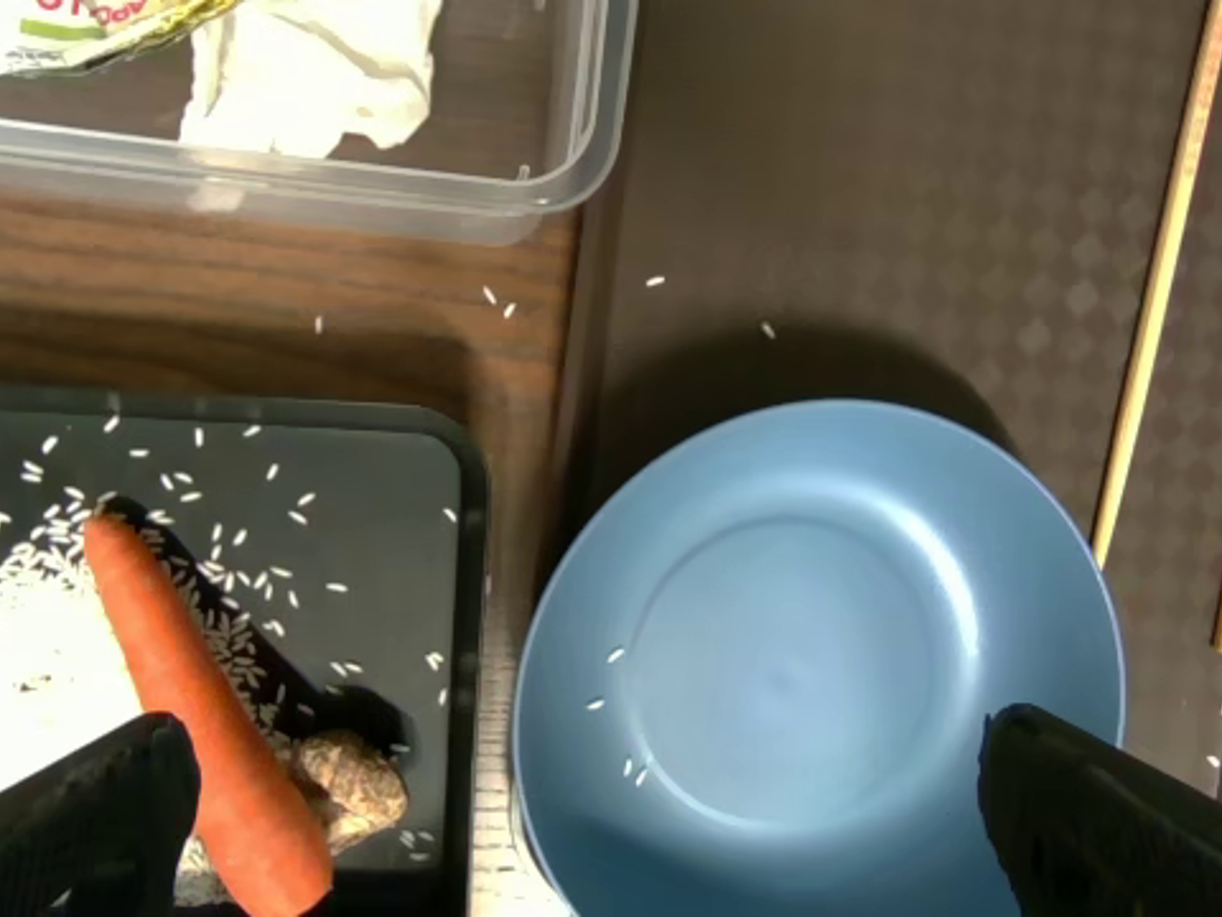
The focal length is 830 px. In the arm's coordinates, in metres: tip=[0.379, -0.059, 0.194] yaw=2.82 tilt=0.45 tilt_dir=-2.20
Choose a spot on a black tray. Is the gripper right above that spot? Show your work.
Black tray: pixel (388, 462)
Spot straight below the gripper: (504, 539)
Offset right in the picture ≈ -0.040 m
Offset up in the picture ≈ 0.028 m
Picture right, in the arm's axes = (cos(yaw), sin(yaw)) = (cos(2.82), sin(2.82)) = (-0.949, 0.316)
Picture up, in the arm's axes = (-sin(yaw), cos(yaw)) = (-0.316, -0.949)
Move = offset right × picture right + offset up × picture up = -0.040 × (-0.949, 0.316) + 0.028 × (-0.316, -0.949) = (0.029, -0.039) m
New position = tip + move = (0.379, -0.059) + (0.029, -0.039) = (0.408, -0.098) m
Distance to move = √(0.029² + (-0.039)²) = 0.049 m
Lined up (within 0.02 m)? 0.049 ≥ 0.02, so no
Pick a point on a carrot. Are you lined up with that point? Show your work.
Carrot: pixel (258, 824)
Spot straight below the gripper: (504, 539)
Offset right in the picture ≈ -0.074 m
Offset up in the picture ≈ -0.078 m
Picture right, in the arm's axes = (cos(yaw), sin(yaw)) = (cos(2.82), sin(2.82)) = (-0.949, 0.316)
Picture up, in the arm's axes = (-sin(yaw), cos(yaw)) = (-0.316, -0.949)
Move = offset right × picture right + offset up × picture up = -0.074 × (-0.949, 0.316) + (-0.078) × (-0.316, -0.949) = (0.095, 0.051) m
New position = tip + move = (0.379, -0.059) + (0.095, 0.051) = (0.474, -0.008) m
Distance to move = √(0.095² + 0.051²) = 0.108 m
Lined up (within 0.02 m)? 0.108 ≥ 0.02, so no
